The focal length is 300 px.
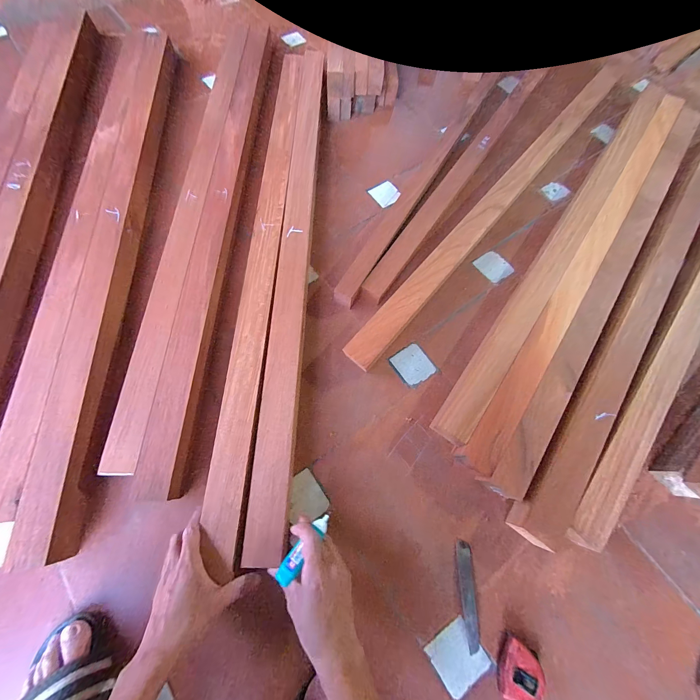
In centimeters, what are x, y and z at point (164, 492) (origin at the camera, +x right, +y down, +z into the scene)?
(-27.1, 20.8, 43.5)

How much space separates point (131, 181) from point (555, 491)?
99.9 cm

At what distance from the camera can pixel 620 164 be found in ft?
2.31

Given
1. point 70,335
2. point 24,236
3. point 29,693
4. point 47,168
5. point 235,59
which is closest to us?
point 29,693

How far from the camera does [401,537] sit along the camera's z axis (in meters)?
0.48

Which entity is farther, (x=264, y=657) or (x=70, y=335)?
(x=70, y=335)

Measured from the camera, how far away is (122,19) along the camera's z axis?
3.037 ft

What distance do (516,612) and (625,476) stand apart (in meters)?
0.27

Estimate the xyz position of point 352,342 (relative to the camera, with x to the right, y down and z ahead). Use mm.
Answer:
(4, -14, 535)

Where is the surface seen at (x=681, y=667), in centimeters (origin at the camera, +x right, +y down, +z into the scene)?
(48.8, 46.8, 43.7)

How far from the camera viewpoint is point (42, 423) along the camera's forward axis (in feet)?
1.51

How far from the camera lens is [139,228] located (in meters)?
0.66

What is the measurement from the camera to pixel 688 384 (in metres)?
0.60

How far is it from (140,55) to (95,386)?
88.6 cm

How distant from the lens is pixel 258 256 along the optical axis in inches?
22.99

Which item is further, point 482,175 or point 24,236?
point 482,175

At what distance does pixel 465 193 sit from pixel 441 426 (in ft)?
1.90

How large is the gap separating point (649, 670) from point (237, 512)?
0.65m

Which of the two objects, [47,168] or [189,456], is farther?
[47,168]

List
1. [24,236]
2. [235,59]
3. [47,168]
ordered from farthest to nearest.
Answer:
[235,59] → [47,168] → [24,236]

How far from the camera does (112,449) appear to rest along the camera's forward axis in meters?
0.45

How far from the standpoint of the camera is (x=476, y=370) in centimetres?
52.8

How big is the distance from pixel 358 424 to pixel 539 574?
363 millimetres
